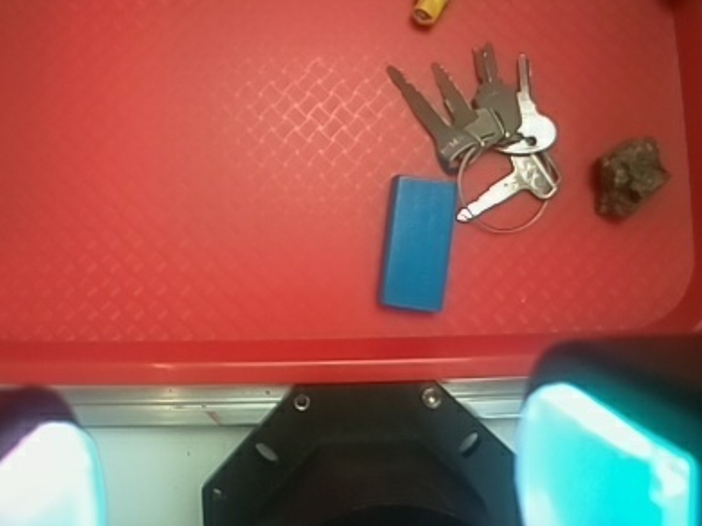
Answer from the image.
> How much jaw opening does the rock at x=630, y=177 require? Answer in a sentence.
The real-world width of the rock at x=630, y=177 is close to 3.5 cm.
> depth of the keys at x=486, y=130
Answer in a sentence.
The keys at x=486, y=130 has a depth from the camera of 29.6 cm.
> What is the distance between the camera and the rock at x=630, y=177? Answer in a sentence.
In camera coordinates, the rock at x=630, y=177 has a depth of 28.6 cm.
